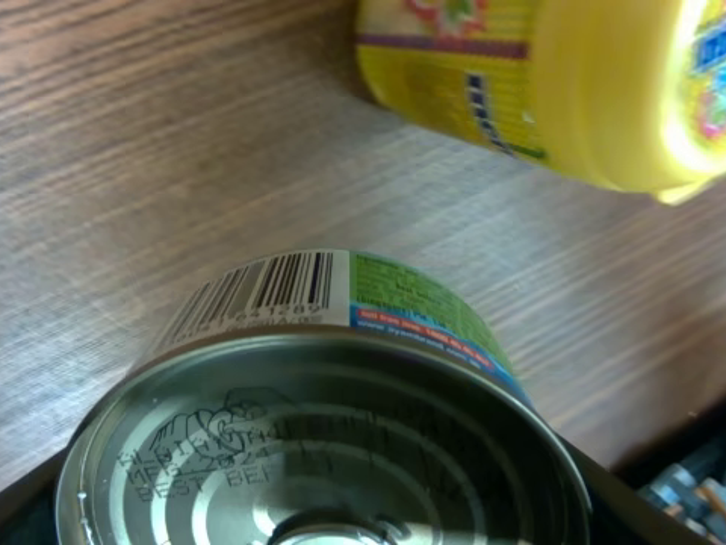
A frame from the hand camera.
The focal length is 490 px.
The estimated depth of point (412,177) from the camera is 0.18 meters.
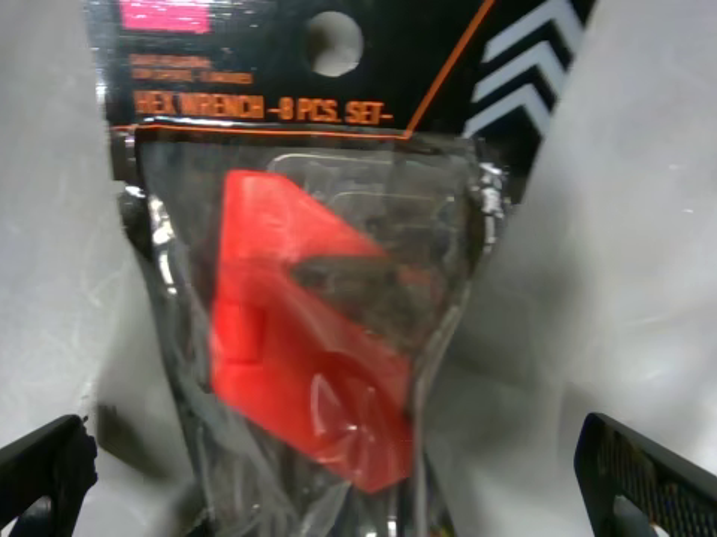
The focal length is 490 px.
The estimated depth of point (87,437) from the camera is 0.09 meters.
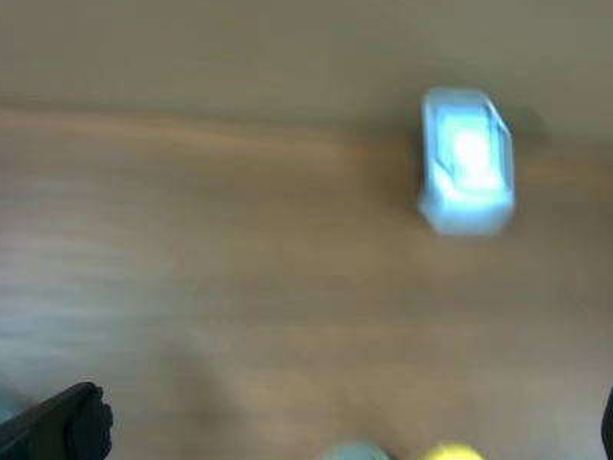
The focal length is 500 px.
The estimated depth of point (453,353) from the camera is 0.50 meters.
